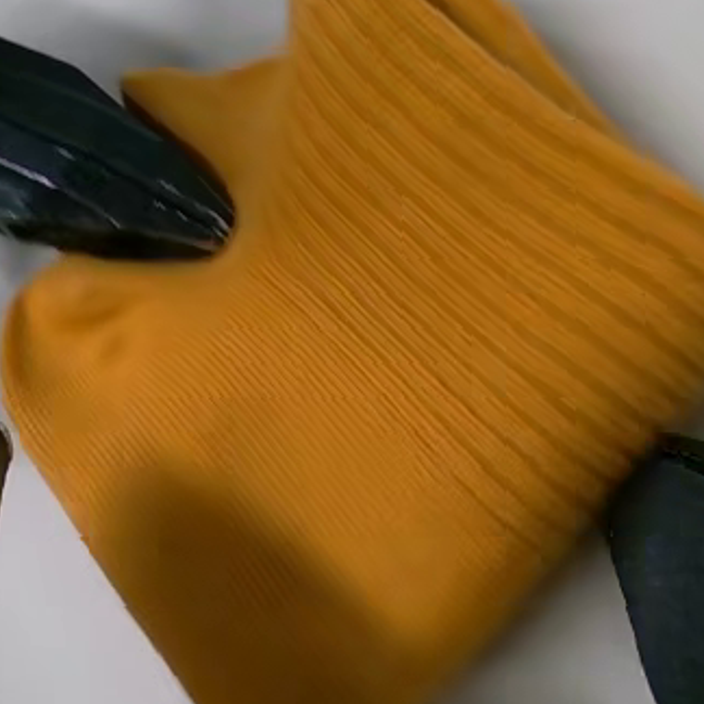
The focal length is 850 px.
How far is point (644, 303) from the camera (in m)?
0.09
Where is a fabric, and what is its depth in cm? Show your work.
Pixel: (327, 440)
Opposite edges: (100, 563), (572, 85)
Span in the image = √((572 − 100)² + (563 − 85)²) = 672 px
Physical span ≈ 8.8 cm
Depth = focal length × physical span ÷ span in the image = 850 × 8.8 ÷ 672 = 11.1 cm
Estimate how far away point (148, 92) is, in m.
0.16
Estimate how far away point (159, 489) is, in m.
0.12
